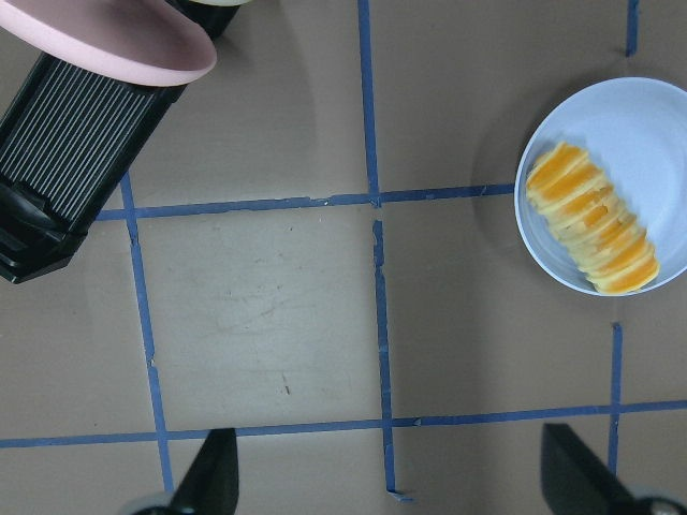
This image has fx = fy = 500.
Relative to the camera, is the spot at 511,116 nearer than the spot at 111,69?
Nope

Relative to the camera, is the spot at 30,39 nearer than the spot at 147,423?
Yep

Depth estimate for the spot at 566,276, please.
Close to 19 inches.

